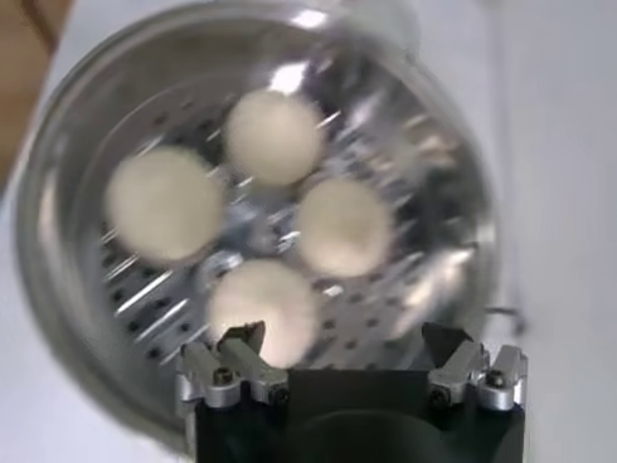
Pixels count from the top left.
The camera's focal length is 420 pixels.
Let's figure out how wide the baozi is. -> Around 0.076 m, I'd say.
Tell me how far it is between the baozi at pixel (275,137) and the steamer at pixel (50,238). -> Looks like 0.159 m.
What distance is the baozi from the camera at? -> About 0.311 m.
